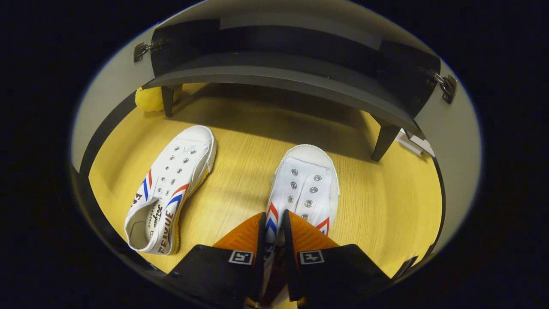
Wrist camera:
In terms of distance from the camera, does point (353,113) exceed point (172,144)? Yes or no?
yes
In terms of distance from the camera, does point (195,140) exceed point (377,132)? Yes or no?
no
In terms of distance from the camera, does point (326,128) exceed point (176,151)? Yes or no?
yes
